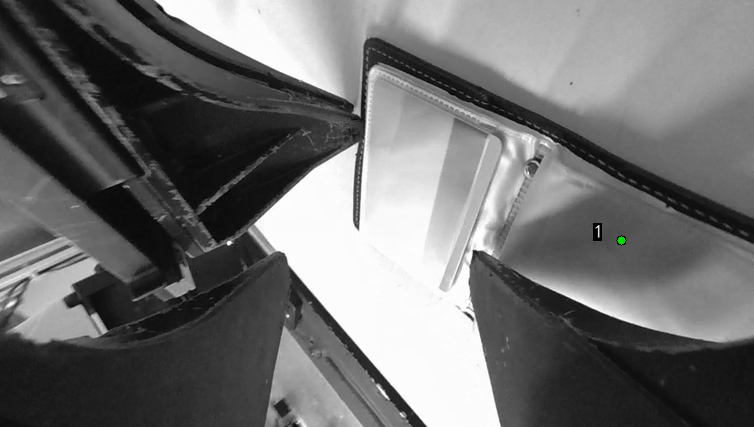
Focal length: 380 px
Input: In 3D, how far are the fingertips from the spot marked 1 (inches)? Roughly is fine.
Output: 3
